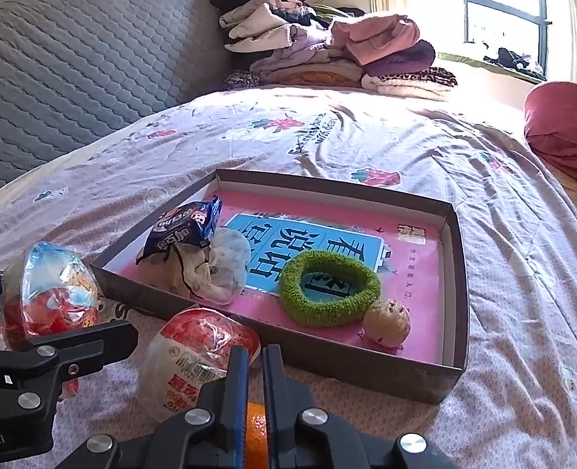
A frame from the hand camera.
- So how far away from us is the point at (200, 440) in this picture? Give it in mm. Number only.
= 63
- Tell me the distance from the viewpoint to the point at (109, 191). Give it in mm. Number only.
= 444
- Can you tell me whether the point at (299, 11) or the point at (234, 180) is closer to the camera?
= point at (234, 180)
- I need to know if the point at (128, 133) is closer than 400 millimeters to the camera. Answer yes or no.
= No.
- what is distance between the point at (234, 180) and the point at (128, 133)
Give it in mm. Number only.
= 500
